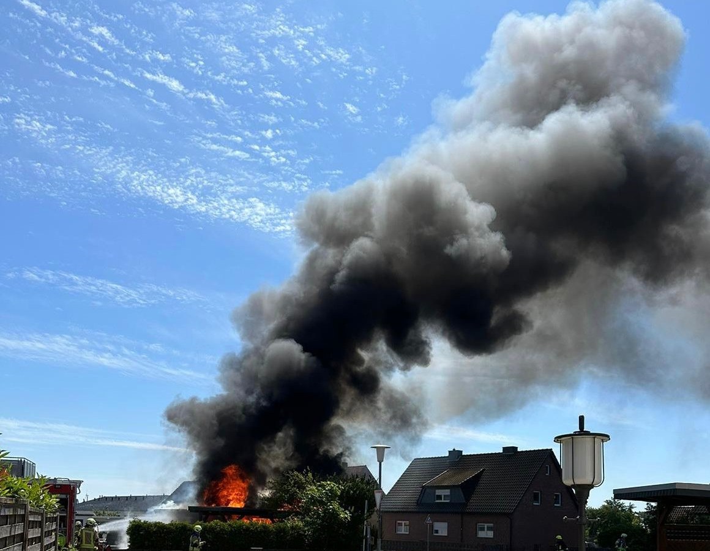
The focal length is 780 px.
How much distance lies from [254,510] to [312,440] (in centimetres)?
781

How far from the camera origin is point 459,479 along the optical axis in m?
48.5

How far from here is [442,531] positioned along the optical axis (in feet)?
156

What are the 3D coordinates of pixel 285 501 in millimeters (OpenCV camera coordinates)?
(-3658, 11910, 40906)

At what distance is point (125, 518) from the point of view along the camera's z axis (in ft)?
164

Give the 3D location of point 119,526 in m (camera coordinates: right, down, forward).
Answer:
(-13.88, 14.78, 45.69)

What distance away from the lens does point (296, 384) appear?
42.9 metres

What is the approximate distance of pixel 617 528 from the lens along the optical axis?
46.9 metres

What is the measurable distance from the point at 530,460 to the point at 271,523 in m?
18.4

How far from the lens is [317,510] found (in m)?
34.3

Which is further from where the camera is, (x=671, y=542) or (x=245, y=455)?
(x=245, y=455)

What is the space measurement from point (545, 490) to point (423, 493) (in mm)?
8055

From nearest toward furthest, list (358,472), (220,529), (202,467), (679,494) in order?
1. (679,494)
2. (220,529)
3. (202,467)
4. (358,472)

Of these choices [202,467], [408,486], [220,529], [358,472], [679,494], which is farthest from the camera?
[358,472]

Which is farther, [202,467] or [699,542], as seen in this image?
[202,467]

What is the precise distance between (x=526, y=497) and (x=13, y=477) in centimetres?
3799

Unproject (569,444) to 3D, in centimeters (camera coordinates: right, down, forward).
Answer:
(221, 174, 801)

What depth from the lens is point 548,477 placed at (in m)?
46.6

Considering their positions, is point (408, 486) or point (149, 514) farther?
point (408, 486)

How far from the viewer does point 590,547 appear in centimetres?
4500

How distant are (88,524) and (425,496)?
35.7 m

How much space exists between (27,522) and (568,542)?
4371cm

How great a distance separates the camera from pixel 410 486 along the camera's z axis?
5194 cm
